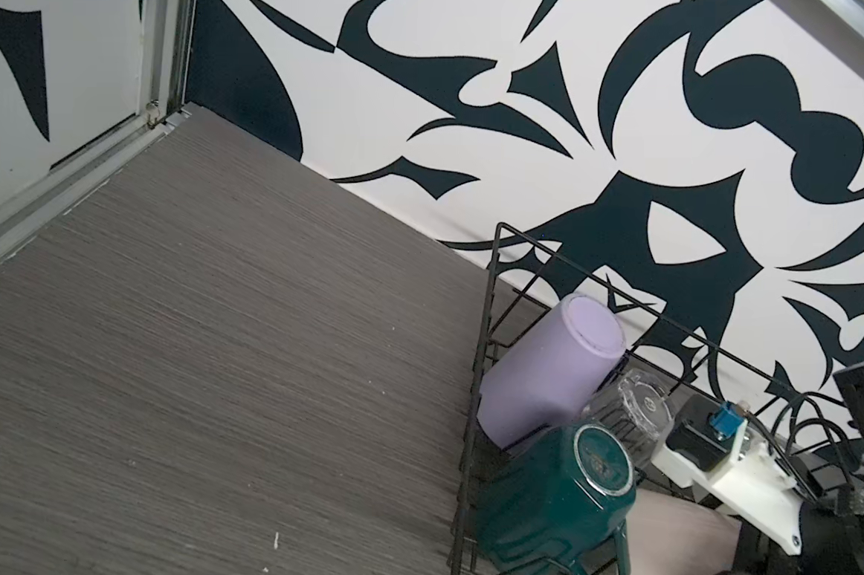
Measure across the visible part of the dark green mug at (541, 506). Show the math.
True size ~ 10.5 cm
Opposite edges: (477, 501), (626, 514)
Apparent size = sqrt((626 - 477)**2 + (514 - 501)**2) = 150 px
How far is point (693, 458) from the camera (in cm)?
30.5
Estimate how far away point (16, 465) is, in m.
0.289
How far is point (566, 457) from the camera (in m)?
0.315
